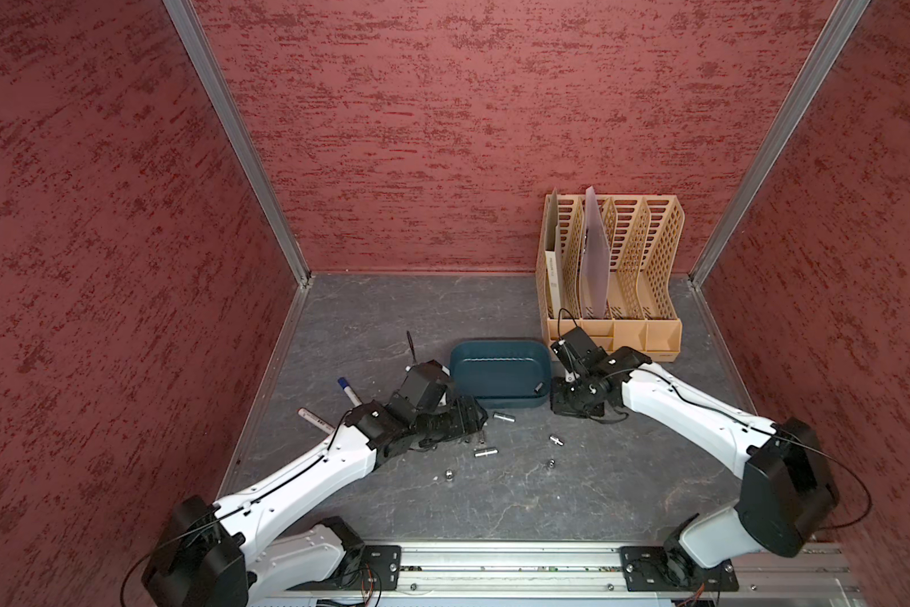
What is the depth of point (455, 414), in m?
0.72
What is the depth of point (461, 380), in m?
1.02
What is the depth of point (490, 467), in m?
0.87
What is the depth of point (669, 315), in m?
1.06
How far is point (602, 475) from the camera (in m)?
0.87
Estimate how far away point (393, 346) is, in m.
1.07
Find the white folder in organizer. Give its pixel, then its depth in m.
(553, 265), 0.883 m
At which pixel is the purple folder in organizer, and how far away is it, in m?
(593, 298), 1.171 m
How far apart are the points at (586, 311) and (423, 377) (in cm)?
65.9
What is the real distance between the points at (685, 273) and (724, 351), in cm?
27.1
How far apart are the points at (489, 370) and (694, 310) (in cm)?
61.5
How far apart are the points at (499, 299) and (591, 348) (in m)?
0.52
